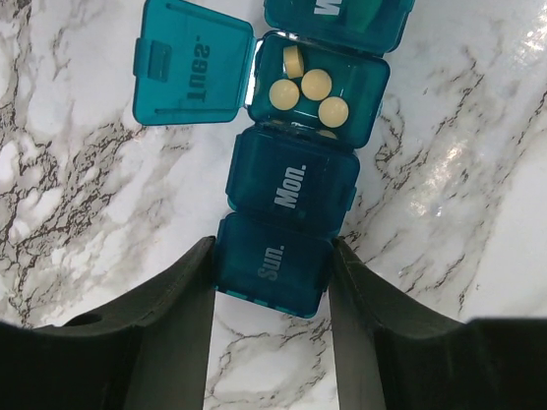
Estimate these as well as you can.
Q: The distance from the gripper fingertips to the pill organizer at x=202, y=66 is what?
A: Approximately 3.0 in
